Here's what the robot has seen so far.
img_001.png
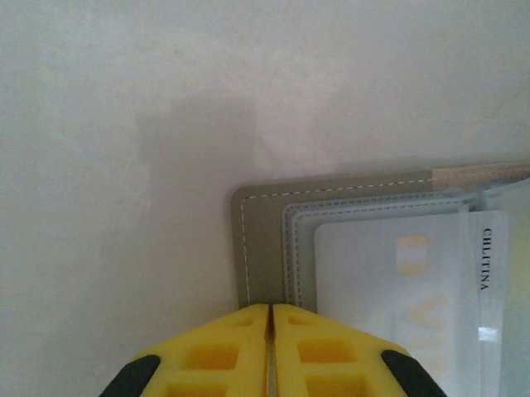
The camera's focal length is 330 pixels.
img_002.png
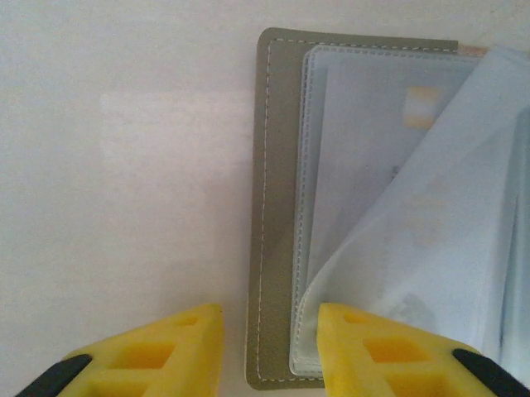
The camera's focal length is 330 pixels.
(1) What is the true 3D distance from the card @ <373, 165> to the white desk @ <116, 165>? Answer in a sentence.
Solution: The card @ <373, 165> and the white desk @ <116, 165> sit about 7.7 centimeters from each other.
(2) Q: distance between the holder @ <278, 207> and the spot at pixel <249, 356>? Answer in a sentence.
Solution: The Euclidean distance from the holder @ <278, 207> to the spot at pixel <249, 356> measures 4.6 centimeters.
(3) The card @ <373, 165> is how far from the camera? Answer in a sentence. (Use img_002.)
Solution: Relative to the camera, the card @ <373, 165> sits at a depth of 9.8 centimeters.
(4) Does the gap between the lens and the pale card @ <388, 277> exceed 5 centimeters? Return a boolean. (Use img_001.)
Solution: true
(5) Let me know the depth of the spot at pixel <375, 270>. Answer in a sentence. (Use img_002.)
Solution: The spot at pixel <375, 270> has a depth from the camera of 9.8 centimeters.
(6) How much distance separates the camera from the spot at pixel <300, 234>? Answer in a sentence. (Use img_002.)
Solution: The distance from the camera to the spot at pixel <300, 234> comes out to 9.7 centimeters.
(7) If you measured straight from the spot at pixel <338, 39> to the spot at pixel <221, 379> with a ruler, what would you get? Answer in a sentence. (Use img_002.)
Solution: A straight line from the spot at pixel <338, 39> to the spot at pixel <221, 379> would be 11.0 centimeters long.
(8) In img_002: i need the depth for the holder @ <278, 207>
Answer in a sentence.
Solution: The estimated depth of the holder @ <278, 207> from the camera is 9.7 centimeters.
